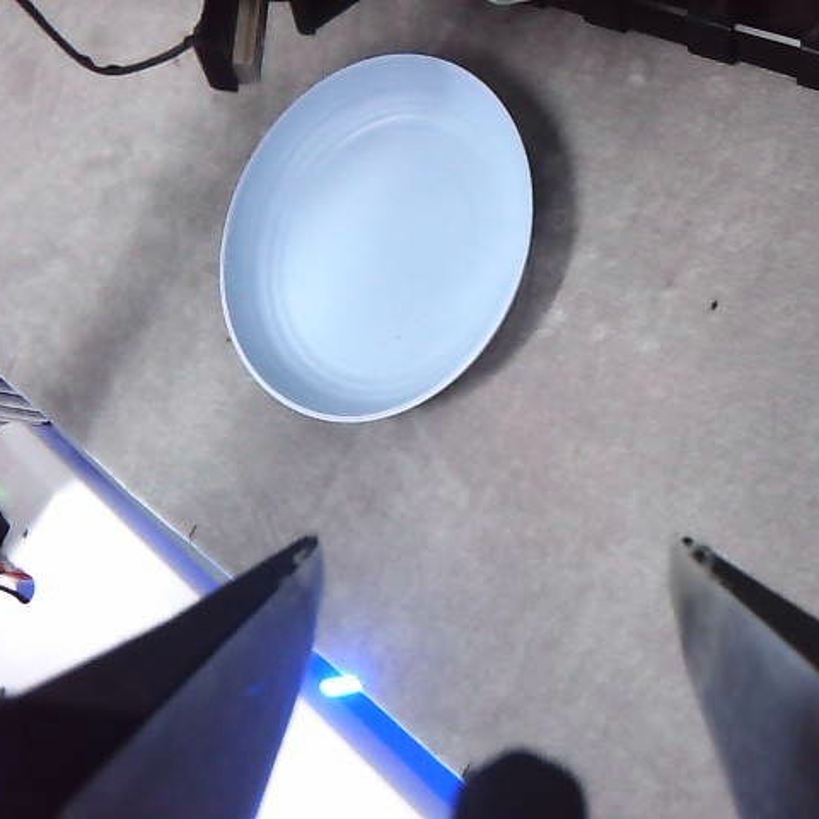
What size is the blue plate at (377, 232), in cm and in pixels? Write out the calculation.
Physical size ≈ 20.0 cm
Edges: (331, 421), (422, 55)
Apparent size = √((422 − 331)² + (421 − 55)²) = 377 px
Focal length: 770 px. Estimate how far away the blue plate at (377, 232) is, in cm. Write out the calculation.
Distance from the camera = focal length × physical size ÷ apparent size = 770 × 20.0 ÷ 377 = 40.8 cm
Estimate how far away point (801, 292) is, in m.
0.333
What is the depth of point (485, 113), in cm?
39.3
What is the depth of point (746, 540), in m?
0.330
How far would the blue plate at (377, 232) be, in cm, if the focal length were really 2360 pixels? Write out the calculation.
Distance from the camera = focal length × physical size ÷ apparent size = 2360 × 20.0 ÷ 377 = 125.2 cm
